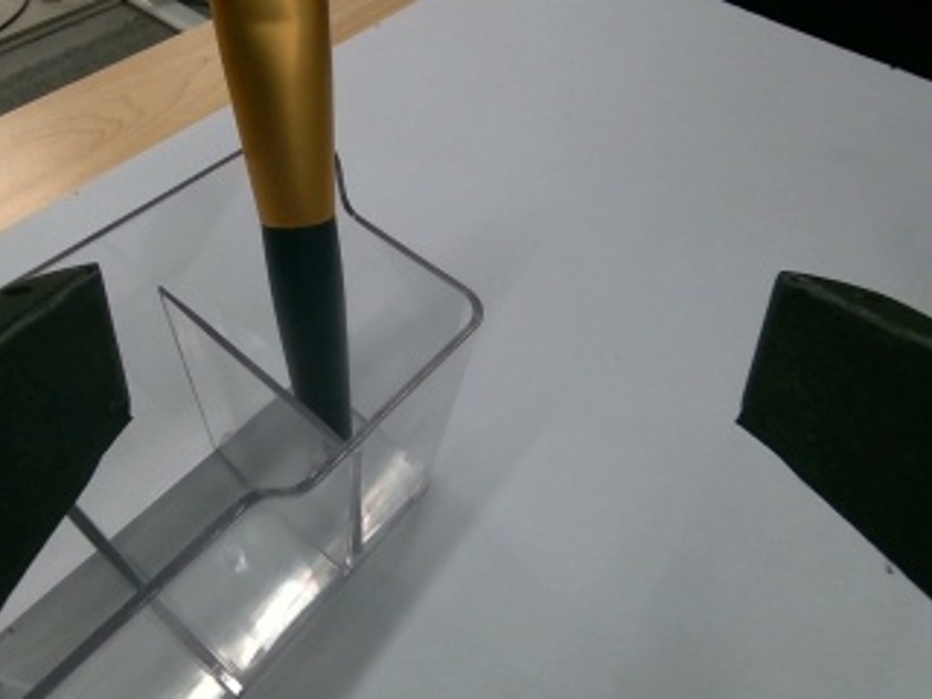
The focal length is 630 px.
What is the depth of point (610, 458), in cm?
21.5
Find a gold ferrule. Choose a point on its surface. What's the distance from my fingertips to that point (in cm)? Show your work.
Where the fingertips would meet: pixel (427, 322), depth ~ 10.8 cm
Gold ferrule: pixel (272, 33), depth ~ 11.3 cm
Forward = object depth - fingertip depth = 11.3 - 10.8 = 0.5 cm
Right of the fingertips ~ -2.7 cm
Down from the fingertips ~ -5.2 cm
Distance = sqrt(forward**2 + right**2 + down**2) = sqrt(0.5**2 + (-2.7)**2 + (-5.2)**2) = 5.9 cm
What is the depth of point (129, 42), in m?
1.549
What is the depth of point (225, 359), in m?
0.135
